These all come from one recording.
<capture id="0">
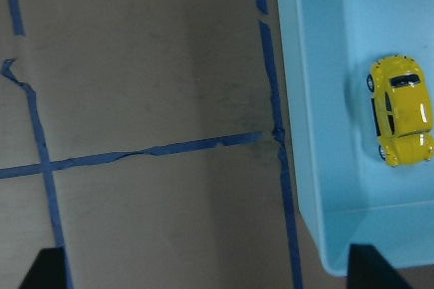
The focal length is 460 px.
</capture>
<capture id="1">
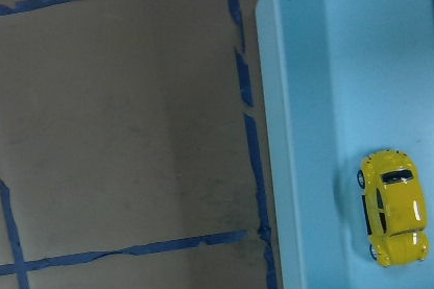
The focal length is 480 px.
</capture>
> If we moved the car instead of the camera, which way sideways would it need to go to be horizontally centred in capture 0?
Left.
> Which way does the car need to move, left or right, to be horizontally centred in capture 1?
Left.
